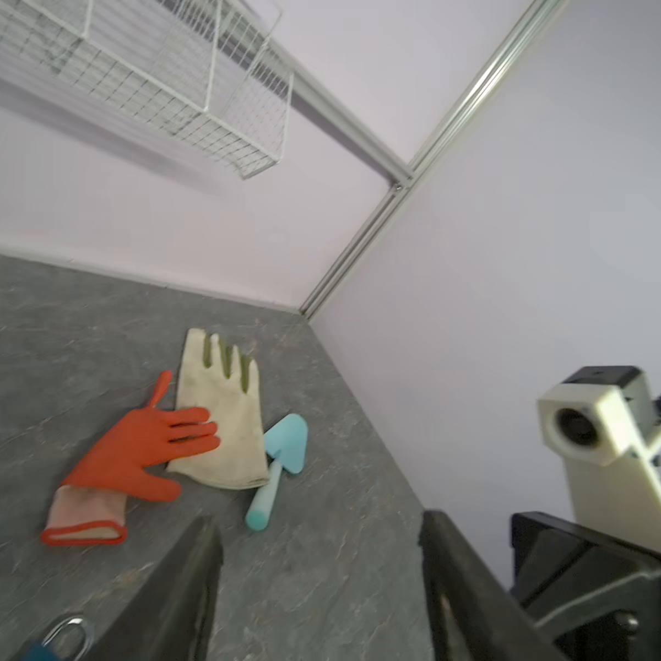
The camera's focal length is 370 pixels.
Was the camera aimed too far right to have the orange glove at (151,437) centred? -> yes
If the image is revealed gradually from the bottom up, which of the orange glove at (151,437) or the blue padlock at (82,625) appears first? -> the blue padlock
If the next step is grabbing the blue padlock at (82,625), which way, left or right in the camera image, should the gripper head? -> left
